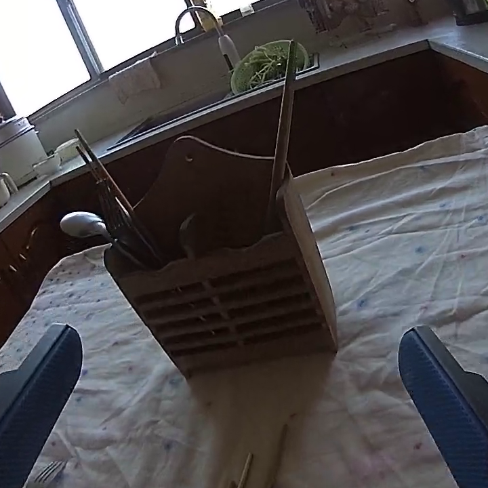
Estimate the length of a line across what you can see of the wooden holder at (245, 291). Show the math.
Actual span ≈ 18.9 cm
Edges: (194, 137), (233, 365)
Apparent span = √((233 − 194)² + (365 − 137)²) = 231 px
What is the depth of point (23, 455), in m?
0.073
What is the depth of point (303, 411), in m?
0.270
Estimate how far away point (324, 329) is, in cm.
30.4
